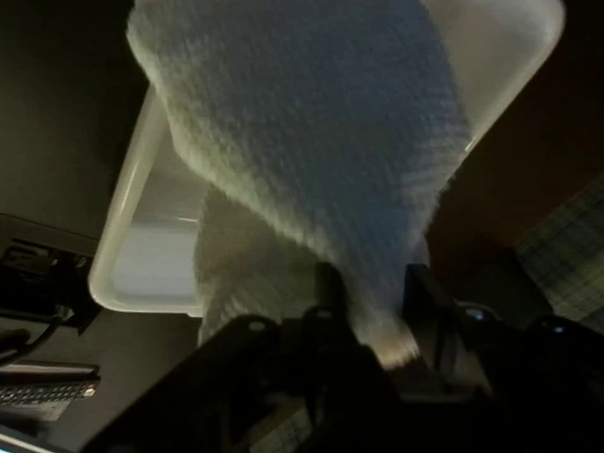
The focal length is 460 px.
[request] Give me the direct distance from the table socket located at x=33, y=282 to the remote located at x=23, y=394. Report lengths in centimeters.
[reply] around 21.6 cm
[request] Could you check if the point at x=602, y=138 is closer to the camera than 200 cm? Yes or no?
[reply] yes
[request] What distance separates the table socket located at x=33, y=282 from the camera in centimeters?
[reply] around 47.6 cm
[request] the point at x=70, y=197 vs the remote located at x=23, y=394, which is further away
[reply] the remote located at x=23, y=394
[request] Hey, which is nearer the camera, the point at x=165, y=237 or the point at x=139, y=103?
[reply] the point at x=139, y=103
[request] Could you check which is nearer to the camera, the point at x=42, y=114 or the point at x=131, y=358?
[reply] the point at x=42, y=114
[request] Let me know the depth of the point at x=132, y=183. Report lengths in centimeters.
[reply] around 30.7 cm
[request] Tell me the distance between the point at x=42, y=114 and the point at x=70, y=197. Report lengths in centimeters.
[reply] around 8.9 cm
